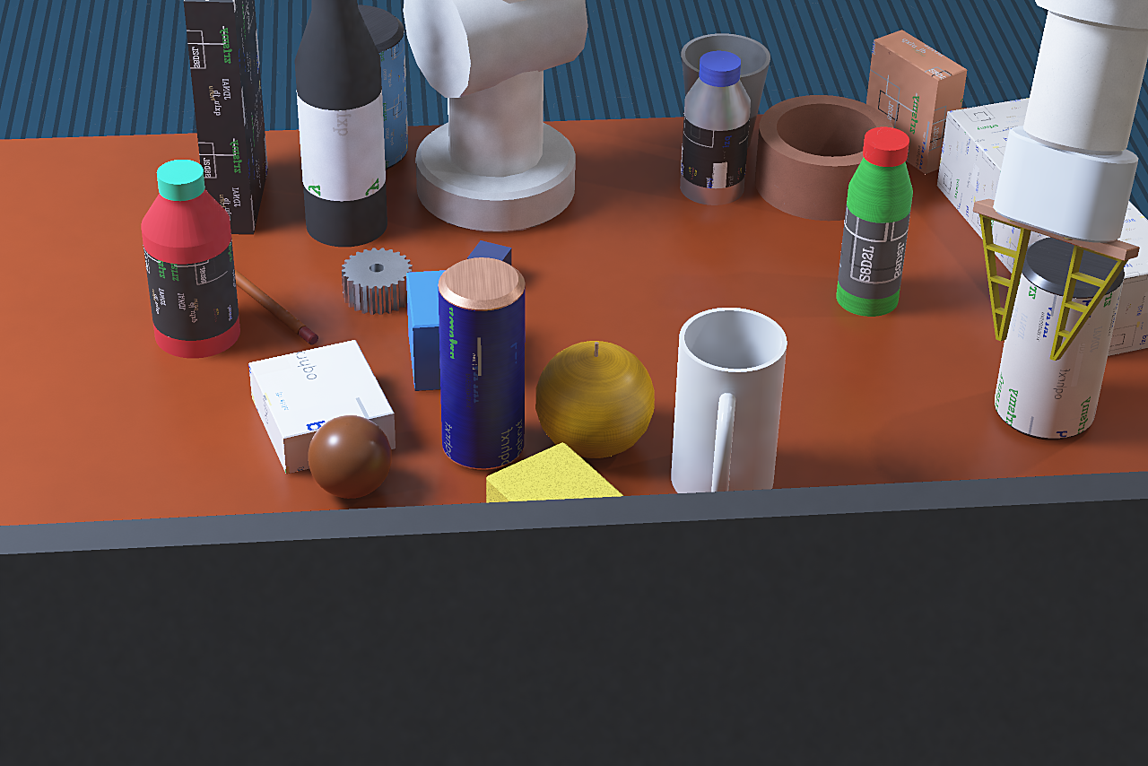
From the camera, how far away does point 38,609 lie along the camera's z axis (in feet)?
3.38

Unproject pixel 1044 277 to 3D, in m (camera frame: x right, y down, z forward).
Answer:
(0.294, -0.066, 1.363)

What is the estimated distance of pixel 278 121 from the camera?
11.255 feet

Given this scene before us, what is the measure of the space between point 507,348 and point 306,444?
0.15 meters

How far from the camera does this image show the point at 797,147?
1.69 meters

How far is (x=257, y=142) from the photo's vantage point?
5.287ft

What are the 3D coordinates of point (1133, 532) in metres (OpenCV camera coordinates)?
(0.273, 0.073, 1.065)

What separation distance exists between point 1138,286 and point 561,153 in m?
0.43

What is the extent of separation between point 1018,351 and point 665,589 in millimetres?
434

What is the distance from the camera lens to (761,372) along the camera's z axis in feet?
4.28

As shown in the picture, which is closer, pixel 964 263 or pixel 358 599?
pixel 358 599

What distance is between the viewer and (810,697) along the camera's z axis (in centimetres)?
111.6

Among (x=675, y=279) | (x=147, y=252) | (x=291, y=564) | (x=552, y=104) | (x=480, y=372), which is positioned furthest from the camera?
(x=552, y=104)

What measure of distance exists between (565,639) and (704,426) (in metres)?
0.29

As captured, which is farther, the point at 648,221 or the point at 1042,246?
the point at 648,221

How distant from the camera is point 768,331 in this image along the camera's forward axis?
4.411 feet

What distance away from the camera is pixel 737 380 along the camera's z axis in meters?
1.30
